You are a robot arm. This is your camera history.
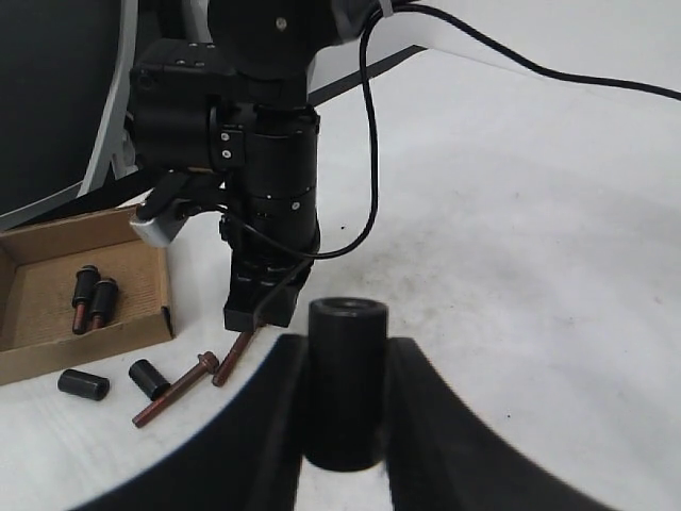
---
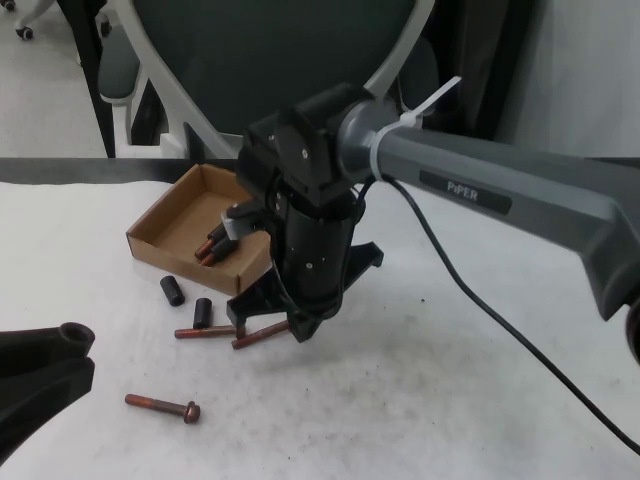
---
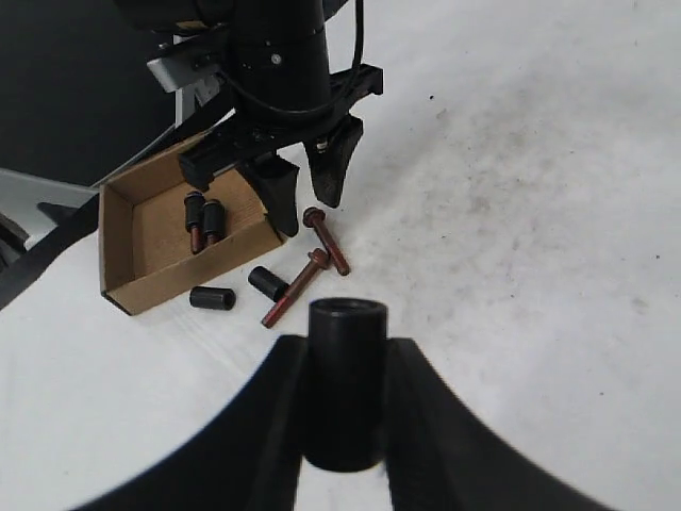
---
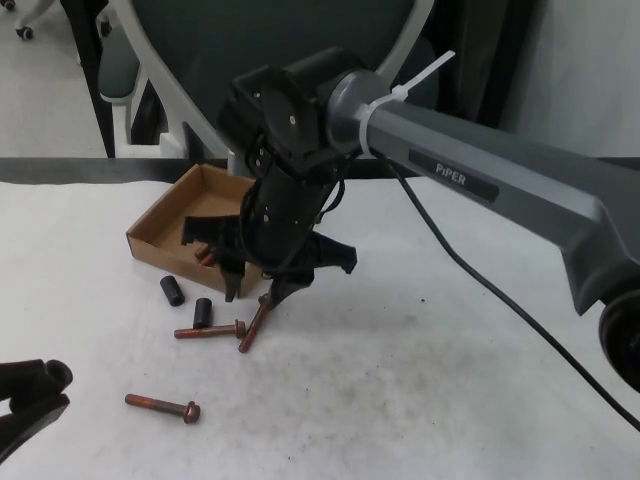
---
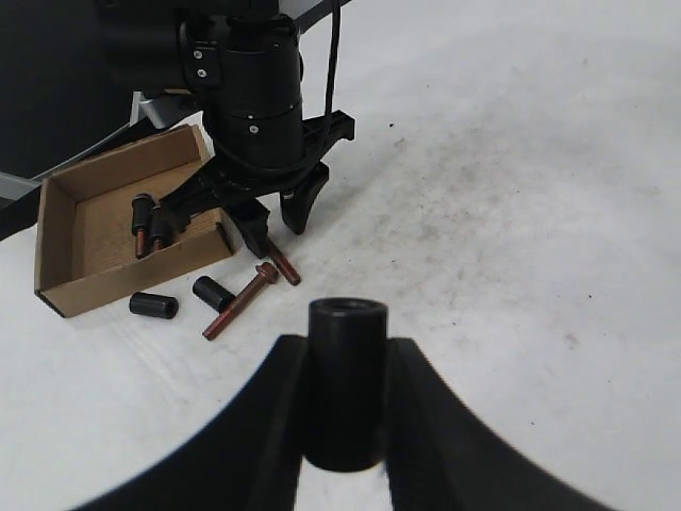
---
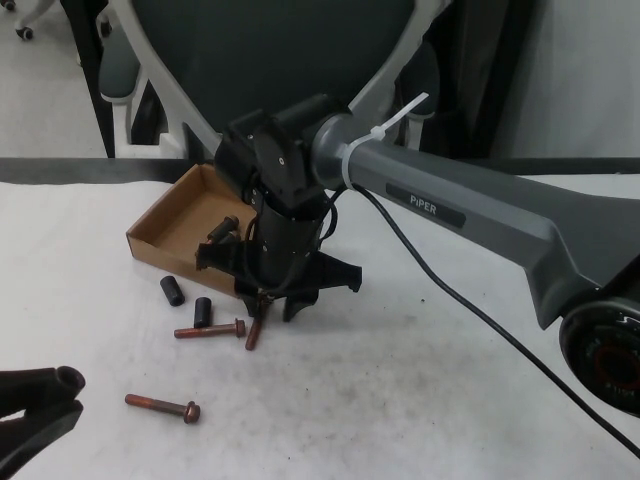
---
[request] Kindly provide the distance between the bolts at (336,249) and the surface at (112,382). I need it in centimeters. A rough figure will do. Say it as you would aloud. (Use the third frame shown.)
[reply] twenty-one centimetres
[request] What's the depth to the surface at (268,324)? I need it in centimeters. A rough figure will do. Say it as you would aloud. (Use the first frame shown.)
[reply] forty-three centimetres
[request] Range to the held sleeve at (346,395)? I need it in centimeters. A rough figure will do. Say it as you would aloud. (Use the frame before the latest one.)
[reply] eleven centimetres
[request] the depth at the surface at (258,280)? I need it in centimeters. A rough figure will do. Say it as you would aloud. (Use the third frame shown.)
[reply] forty-two centimetres
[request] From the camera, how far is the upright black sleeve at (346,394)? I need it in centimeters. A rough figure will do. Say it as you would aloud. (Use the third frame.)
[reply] eleven centimetres
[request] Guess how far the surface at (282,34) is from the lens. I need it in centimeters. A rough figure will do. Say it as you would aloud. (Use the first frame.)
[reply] twenty-eight centimetres
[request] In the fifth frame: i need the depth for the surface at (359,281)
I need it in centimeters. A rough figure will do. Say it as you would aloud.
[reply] forty-one centimetres
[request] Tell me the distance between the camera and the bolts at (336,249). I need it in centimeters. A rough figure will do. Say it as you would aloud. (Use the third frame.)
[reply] forty-two centimetres
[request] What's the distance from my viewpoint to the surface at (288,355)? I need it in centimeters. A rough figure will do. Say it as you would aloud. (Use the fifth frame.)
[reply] ten centimetres
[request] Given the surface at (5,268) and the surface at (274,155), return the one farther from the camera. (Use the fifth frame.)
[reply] the surface at (5,268)
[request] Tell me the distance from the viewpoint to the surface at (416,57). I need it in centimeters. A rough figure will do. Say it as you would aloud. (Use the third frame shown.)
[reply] fifty-six centimetres
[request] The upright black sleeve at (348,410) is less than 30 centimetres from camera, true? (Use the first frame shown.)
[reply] yes
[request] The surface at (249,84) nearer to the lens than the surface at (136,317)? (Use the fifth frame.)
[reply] yes
